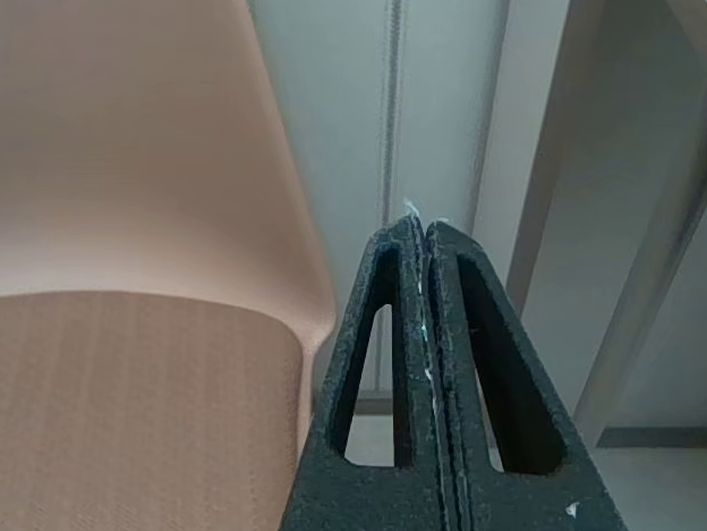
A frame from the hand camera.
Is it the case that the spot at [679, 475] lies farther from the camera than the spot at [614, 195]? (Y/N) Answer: Y.
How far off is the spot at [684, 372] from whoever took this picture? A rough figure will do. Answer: 38 in.
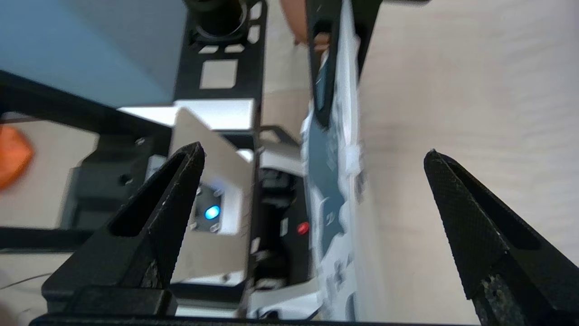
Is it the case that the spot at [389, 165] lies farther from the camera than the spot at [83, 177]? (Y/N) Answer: Y.
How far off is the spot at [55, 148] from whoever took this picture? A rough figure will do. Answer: 62 in.
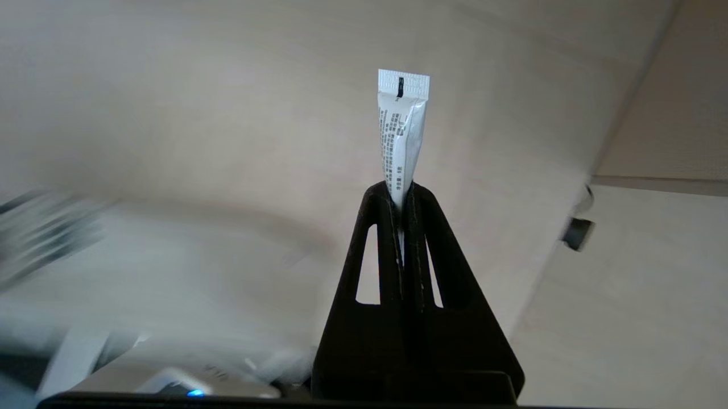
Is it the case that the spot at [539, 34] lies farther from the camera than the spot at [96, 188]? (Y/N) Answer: N.
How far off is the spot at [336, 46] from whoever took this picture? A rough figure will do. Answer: 10 in.
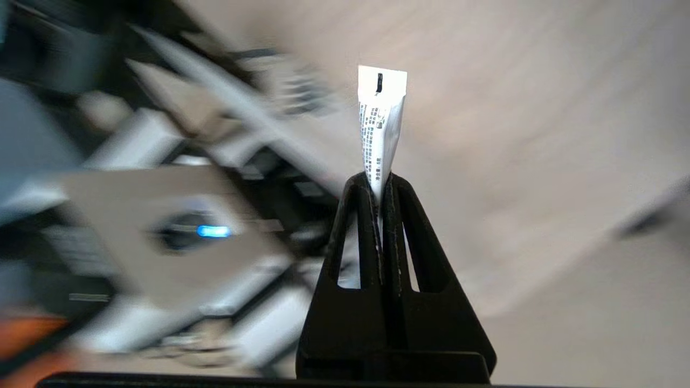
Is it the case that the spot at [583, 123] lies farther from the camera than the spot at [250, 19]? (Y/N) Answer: N.
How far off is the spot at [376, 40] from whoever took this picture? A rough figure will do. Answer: 11 in.
